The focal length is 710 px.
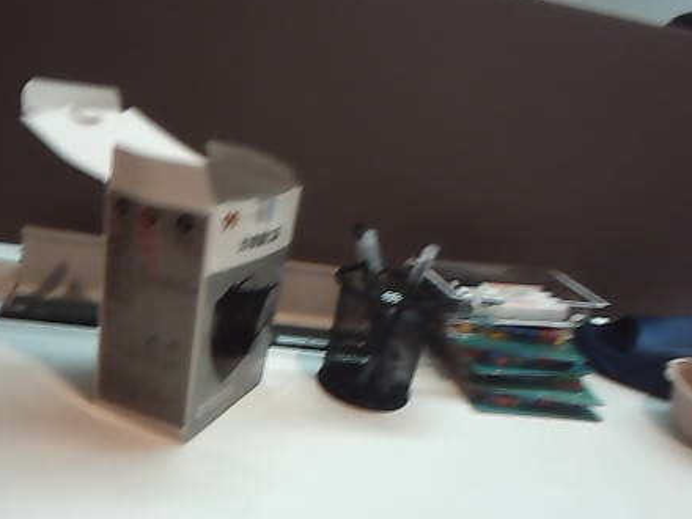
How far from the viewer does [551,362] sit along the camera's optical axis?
0.69 m

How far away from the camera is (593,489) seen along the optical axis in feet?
1.80

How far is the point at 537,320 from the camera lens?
0.71 metres

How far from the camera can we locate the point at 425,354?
0.72m

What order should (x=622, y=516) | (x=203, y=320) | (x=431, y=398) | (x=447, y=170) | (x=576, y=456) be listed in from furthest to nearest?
(x=447, y=170), (x=431, y=398), (x=576, y=456), (x=622, y=516), (x=203, y=320)

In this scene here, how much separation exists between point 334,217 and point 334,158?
64 millimetres

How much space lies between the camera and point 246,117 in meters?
0.71

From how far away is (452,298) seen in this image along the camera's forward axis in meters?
0.66

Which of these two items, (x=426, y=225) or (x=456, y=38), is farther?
(x=426, y=225)

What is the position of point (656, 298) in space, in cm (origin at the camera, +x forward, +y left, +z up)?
(88.7, -37.4, -4.8)

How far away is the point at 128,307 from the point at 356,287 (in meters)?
0.19

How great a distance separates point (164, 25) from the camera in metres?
0.66

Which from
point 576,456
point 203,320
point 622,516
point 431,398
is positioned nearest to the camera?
point 203,320

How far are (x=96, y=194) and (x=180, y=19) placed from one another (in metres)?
0.19

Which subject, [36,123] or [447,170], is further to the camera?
[447,170]

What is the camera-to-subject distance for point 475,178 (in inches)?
30.61

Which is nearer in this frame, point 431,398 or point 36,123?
point 36,123

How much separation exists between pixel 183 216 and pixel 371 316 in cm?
19.7

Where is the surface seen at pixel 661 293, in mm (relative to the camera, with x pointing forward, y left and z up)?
(885, -379, -42)

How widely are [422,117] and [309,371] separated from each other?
0.29 meters

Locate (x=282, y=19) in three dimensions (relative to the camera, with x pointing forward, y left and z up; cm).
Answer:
(67.9, 6.0, 22.2)

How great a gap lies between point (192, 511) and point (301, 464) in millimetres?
95

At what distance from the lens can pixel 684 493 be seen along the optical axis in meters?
0.57
